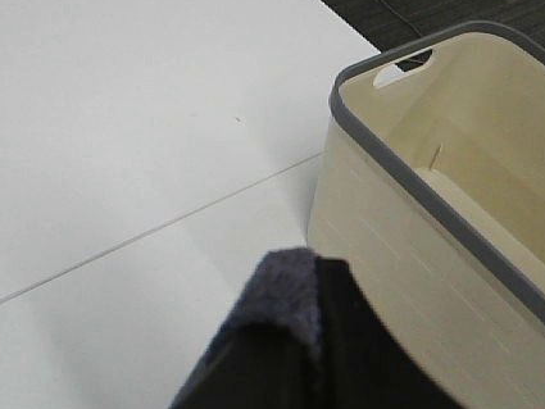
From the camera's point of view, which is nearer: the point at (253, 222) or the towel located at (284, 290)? towel located at (284, 290)
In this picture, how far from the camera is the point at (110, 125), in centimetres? 74.7
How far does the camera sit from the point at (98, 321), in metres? 0.594
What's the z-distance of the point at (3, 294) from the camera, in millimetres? 597
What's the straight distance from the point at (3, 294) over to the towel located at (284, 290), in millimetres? 553
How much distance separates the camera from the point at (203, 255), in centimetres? 65.2
